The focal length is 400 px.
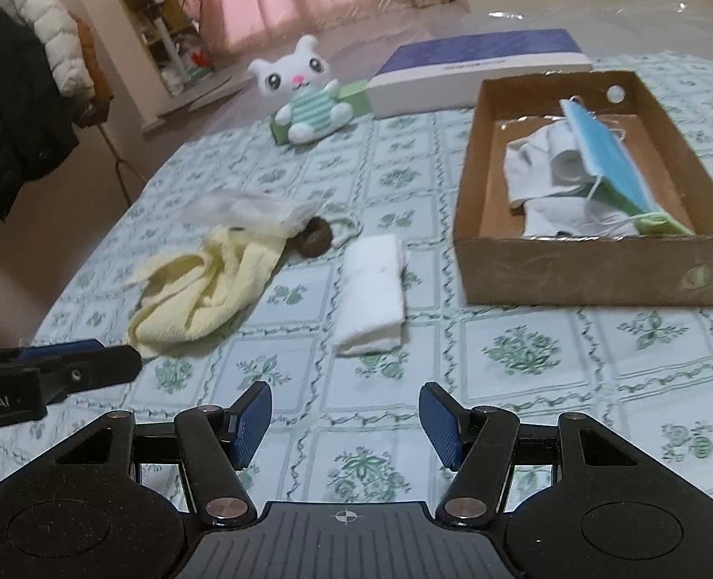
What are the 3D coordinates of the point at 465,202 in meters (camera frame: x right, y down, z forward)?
(0.087, -0.069, 0.311)

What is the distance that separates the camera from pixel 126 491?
55 mm

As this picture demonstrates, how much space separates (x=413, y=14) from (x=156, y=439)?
1923 millimetres

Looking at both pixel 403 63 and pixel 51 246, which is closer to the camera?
pixel 403 63

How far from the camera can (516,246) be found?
0.827ft

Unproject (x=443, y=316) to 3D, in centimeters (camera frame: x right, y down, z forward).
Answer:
(6.6, 2.1, 30.5)

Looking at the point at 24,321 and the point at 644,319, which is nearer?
the point at 644,319

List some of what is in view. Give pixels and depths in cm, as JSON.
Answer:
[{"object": "open brown cardboard box", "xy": [592, 271], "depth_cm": 24.2}, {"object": "blue face mask", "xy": [603, 151], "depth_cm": 30.4}]

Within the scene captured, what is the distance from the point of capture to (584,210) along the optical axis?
0.29m

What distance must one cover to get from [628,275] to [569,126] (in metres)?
0.18

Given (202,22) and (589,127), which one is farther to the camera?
(202,22)

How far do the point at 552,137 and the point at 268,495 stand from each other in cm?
37.7

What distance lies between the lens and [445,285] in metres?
0.33

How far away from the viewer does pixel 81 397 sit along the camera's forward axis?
0.36 m

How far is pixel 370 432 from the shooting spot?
0.26 m

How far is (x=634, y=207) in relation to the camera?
10.45 inches

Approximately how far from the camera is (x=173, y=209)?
621 mm

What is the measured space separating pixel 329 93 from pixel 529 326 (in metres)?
0.51
